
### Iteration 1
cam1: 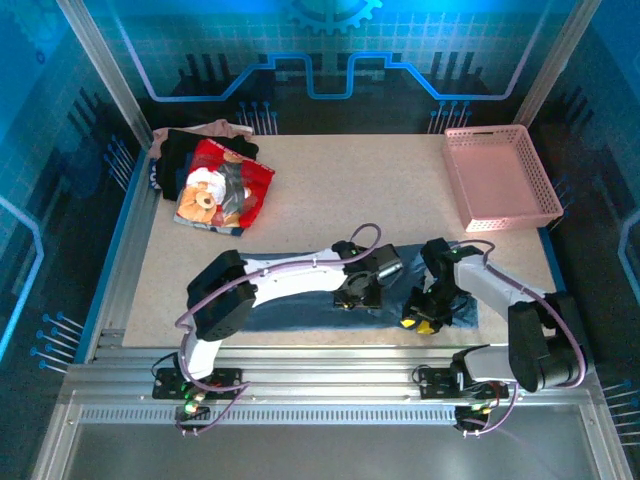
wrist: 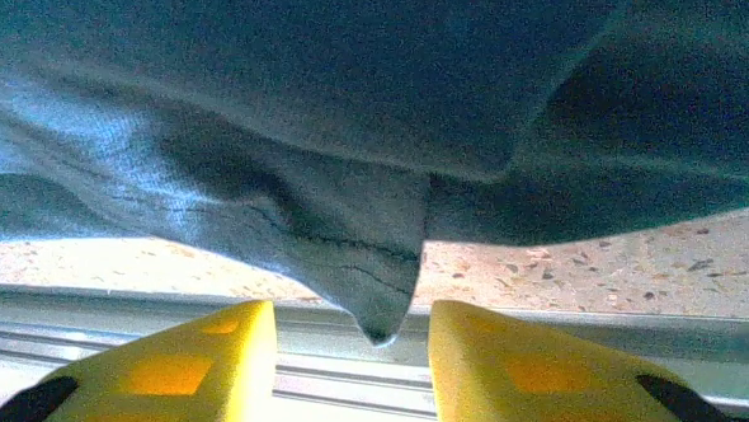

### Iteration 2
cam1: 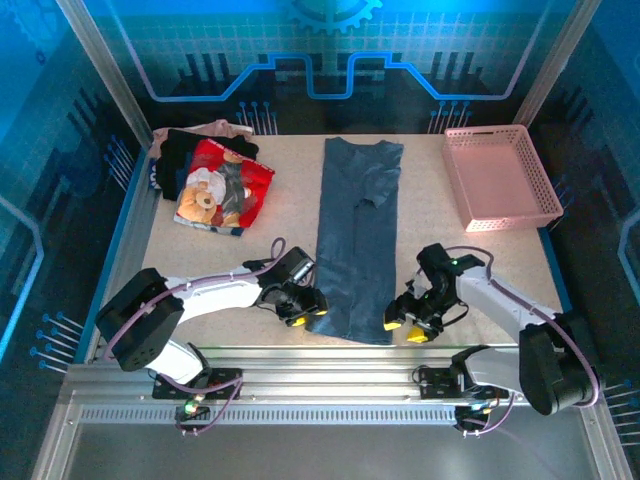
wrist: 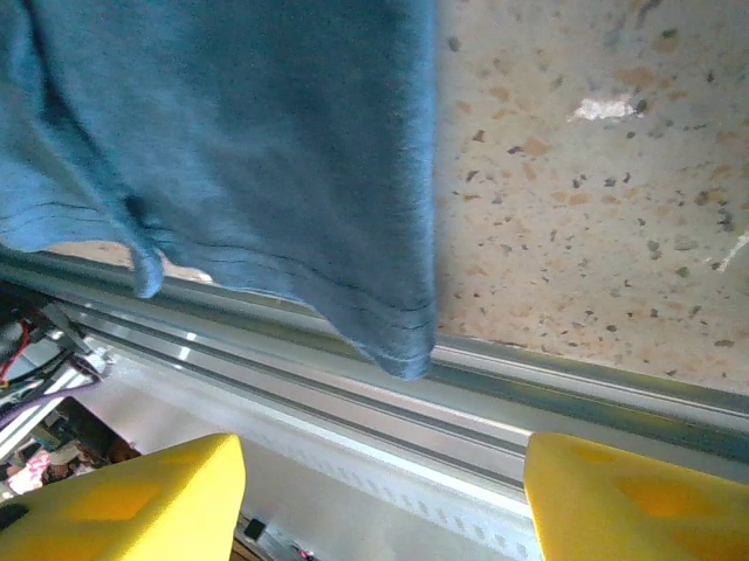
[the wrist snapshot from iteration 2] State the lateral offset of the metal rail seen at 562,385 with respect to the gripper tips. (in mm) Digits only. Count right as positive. 60
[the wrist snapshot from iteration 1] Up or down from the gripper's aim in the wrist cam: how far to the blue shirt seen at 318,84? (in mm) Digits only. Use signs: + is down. -50

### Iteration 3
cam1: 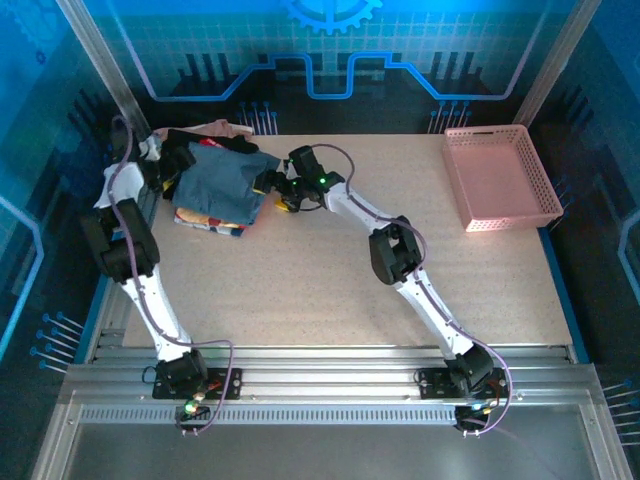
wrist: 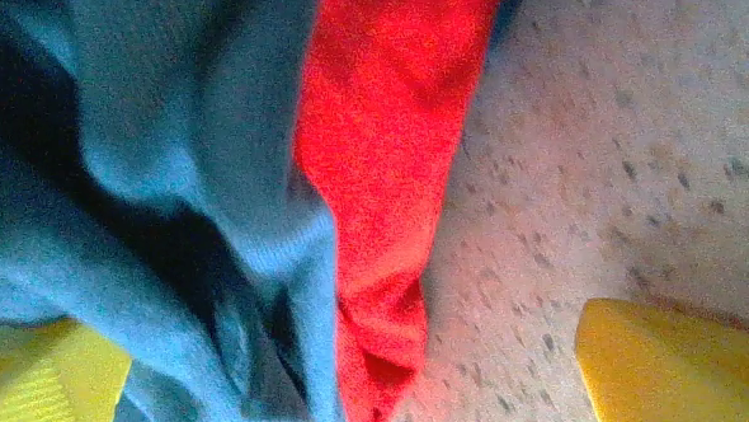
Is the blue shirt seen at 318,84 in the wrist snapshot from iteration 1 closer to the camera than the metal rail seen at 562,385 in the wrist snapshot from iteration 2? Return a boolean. True
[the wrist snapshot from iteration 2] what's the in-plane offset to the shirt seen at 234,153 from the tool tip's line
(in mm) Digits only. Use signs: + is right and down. (-38, -51)
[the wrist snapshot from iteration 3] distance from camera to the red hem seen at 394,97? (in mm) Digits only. 82
